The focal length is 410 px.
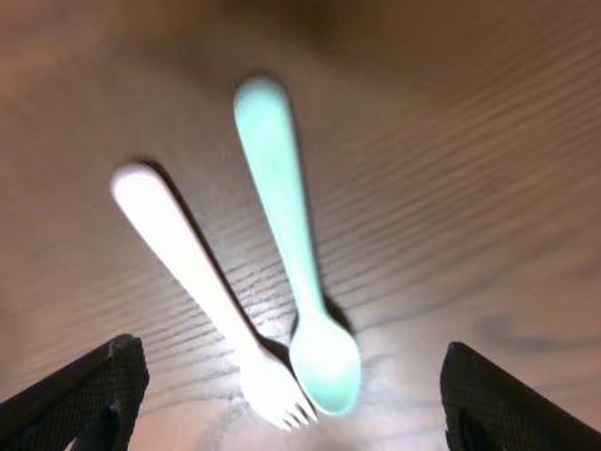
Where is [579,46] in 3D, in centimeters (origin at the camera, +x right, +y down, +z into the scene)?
(10.9, -7.0, 16.1)

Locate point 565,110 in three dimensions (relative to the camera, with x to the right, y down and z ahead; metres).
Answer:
(0.109, -0.047, 0.169)

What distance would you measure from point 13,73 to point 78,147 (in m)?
0.037

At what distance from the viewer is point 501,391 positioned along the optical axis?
71 mm

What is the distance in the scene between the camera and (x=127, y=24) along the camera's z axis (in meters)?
0.154

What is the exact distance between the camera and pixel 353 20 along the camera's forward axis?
156 mm

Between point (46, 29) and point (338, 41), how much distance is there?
0.114 m

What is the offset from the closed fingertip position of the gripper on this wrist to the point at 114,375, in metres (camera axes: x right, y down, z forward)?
(-0.034, -0.005, -0.015)

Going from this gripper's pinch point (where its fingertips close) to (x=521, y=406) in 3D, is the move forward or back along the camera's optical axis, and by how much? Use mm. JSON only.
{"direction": "back", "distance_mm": 29}

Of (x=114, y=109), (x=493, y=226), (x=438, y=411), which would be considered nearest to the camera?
(x=114, y=109)

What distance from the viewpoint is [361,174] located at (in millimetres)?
175

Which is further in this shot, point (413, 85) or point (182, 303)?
point (182, 303)

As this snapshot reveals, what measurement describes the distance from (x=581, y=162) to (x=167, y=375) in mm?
218

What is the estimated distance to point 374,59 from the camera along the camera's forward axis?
160 millimetres

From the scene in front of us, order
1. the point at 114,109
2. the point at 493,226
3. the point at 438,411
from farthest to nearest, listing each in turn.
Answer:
the point at 438,411 → the point at 493,226 → the point at 114,109

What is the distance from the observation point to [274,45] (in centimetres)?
15.8

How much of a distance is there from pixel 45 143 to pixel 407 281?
0.562 feet

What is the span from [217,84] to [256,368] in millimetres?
136

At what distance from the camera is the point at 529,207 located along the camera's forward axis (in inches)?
7.17

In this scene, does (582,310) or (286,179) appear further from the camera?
(582,310)

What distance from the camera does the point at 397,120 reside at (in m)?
0.168

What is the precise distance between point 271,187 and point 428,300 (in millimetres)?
93

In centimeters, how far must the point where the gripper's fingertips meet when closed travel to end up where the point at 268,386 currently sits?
12.3

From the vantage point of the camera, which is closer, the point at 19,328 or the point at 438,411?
the point at 19,328

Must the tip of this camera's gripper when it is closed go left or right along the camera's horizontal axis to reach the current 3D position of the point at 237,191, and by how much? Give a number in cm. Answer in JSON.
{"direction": "left", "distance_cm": 2.4}

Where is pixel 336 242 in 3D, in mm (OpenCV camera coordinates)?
(16, 8, 185)

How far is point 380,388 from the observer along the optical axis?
212 mm
